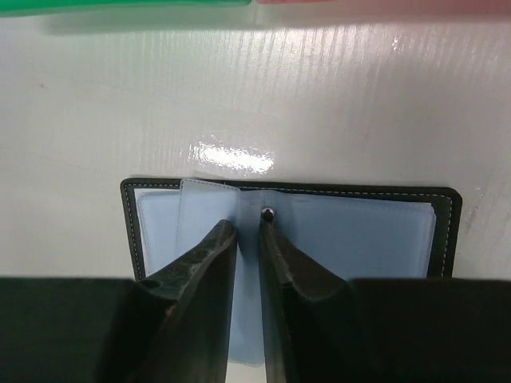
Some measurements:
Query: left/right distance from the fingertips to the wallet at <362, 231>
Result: 5.1 centimetres right.
